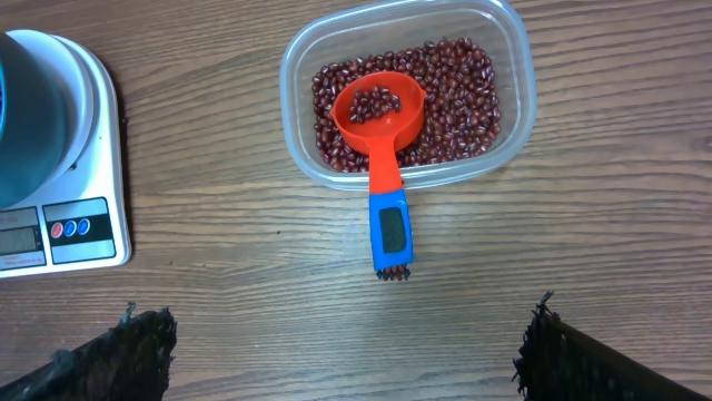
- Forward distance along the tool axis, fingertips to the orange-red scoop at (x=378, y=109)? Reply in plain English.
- Approximately 0.208 metres.
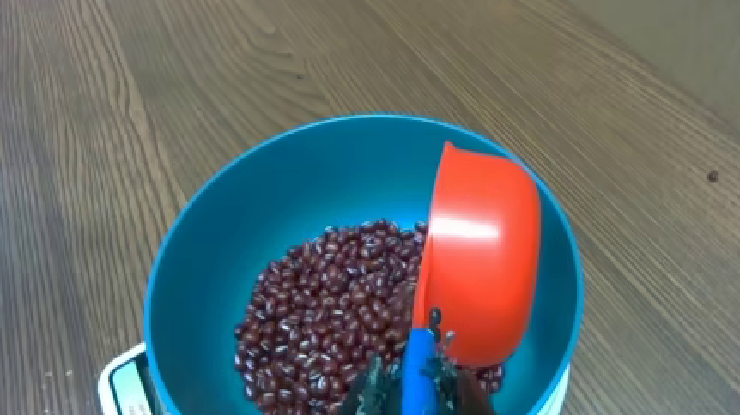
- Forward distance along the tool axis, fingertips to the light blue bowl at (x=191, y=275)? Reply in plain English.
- Approximately 0.128 metres.
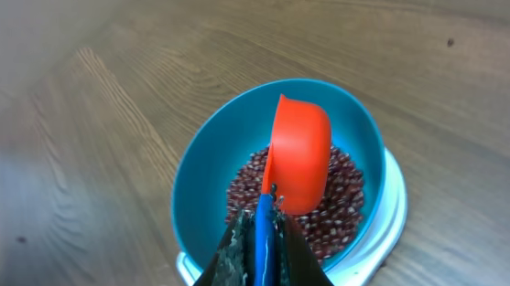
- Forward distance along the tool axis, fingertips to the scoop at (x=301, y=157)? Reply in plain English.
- Approximately 0.046 metres.
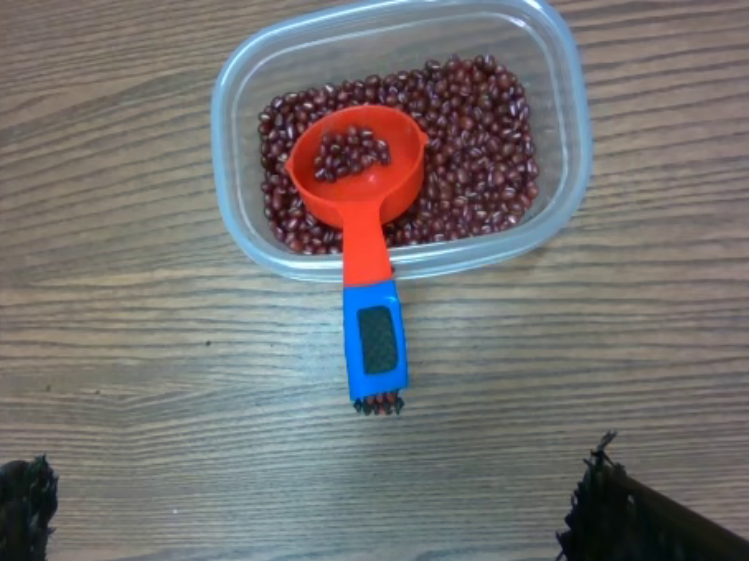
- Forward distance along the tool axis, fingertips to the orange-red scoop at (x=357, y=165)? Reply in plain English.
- Approximately 0.207 metres.
